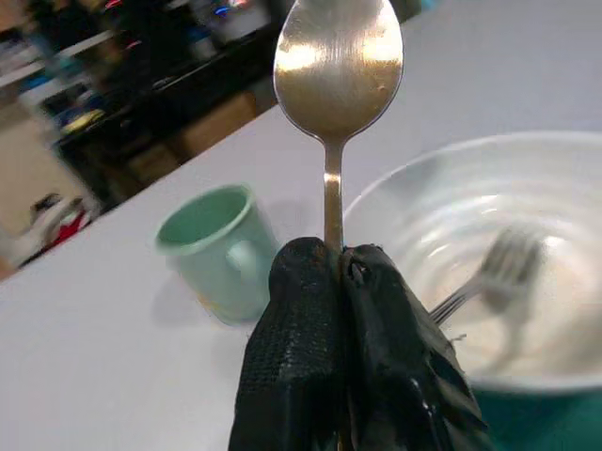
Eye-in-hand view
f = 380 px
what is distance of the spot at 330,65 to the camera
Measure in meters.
Roughly 0.126 meters from the viewpoint.
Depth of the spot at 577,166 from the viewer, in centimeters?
Roughly 19.6 centimeters from the viewpoint.
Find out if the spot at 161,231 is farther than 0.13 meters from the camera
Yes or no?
yes
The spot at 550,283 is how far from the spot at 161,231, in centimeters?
Roughly 24.6 centimeters in a straight line.
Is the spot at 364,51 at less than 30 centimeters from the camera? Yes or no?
yes
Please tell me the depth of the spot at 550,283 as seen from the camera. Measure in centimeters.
19.1 centimeters from the camera.
